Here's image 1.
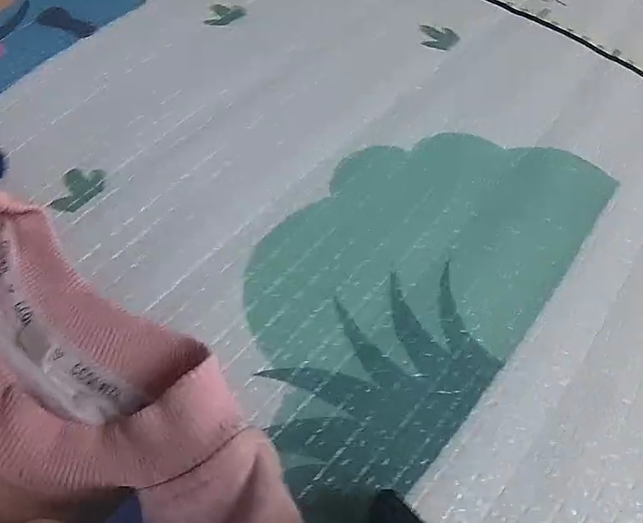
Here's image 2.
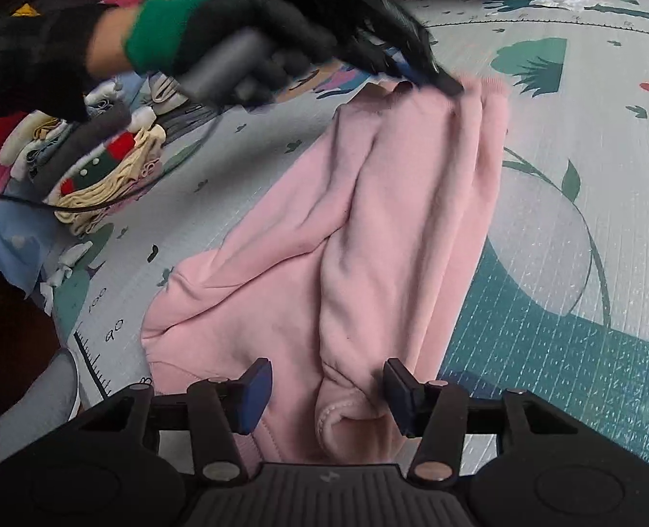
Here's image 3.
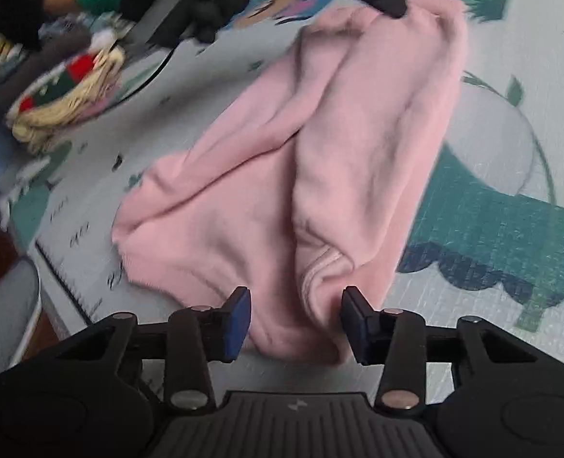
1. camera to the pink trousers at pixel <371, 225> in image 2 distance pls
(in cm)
21.3
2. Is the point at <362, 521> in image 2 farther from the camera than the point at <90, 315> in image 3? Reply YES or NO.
NO
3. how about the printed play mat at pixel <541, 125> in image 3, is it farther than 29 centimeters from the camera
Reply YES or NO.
NO
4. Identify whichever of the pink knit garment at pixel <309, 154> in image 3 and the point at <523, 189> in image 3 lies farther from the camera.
pink knit garment at pixel <309, 154> in image 3
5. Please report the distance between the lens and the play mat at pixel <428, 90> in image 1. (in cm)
28.0
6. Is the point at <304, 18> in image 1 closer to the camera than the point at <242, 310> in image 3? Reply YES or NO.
NO
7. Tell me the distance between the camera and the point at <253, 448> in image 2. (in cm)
16.6
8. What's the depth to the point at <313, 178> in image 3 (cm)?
20.5
